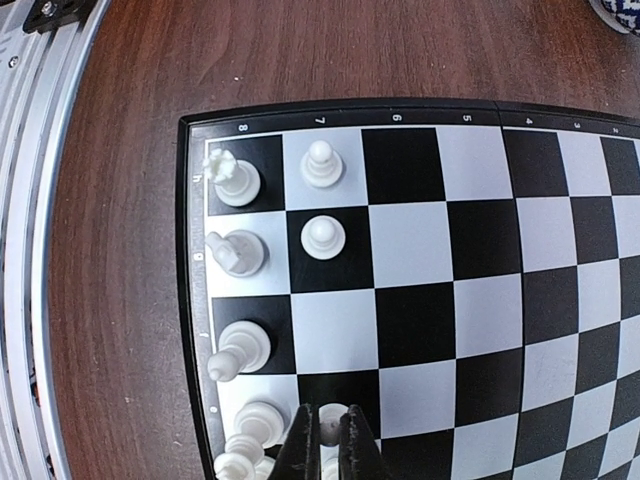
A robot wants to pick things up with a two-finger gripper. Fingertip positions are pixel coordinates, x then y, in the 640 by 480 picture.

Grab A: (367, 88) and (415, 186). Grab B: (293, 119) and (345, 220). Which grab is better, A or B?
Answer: B

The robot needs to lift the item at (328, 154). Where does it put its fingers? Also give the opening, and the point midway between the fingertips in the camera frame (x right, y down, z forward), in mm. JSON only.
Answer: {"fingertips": [[311, 127], [331, 209]], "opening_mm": 33, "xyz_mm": [-2, -26, 124]}

